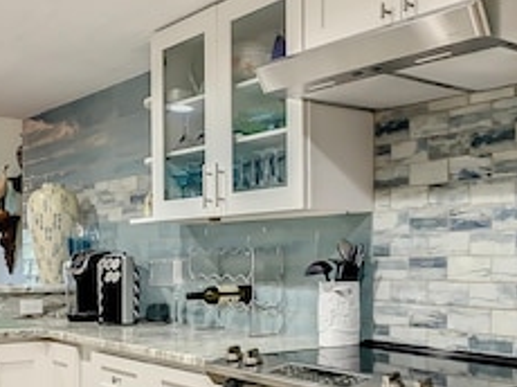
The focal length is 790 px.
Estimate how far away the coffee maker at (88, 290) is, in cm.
380.3
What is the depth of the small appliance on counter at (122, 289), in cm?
364.1
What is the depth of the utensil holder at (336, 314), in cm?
257.4
